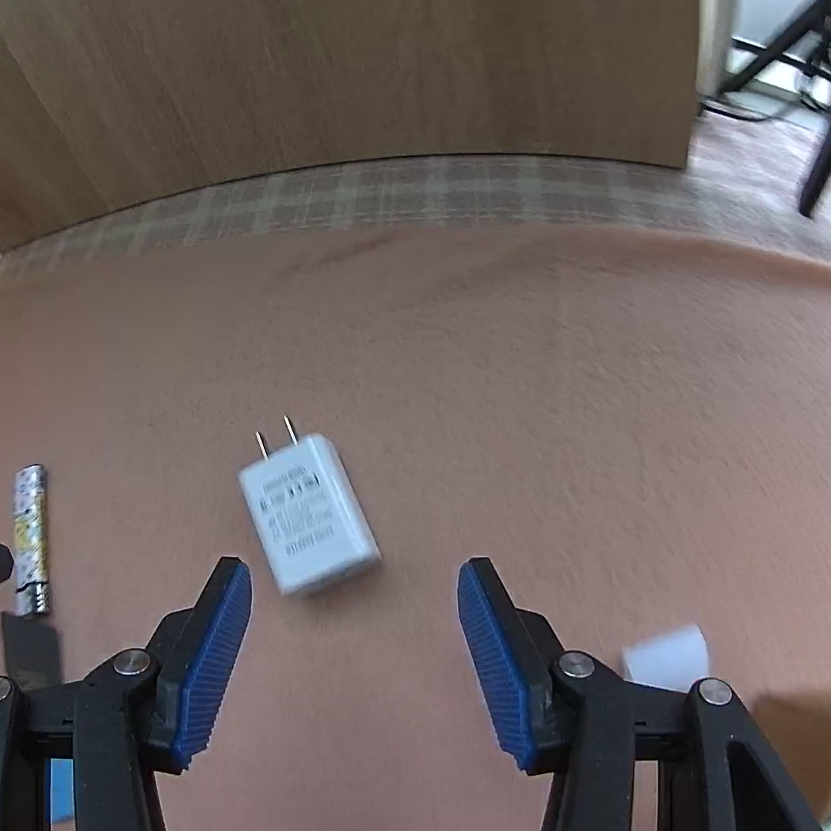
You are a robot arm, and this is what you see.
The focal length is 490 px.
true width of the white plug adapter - 1.4 inches
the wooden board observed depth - 6.9 inches
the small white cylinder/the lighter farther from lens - the lighter
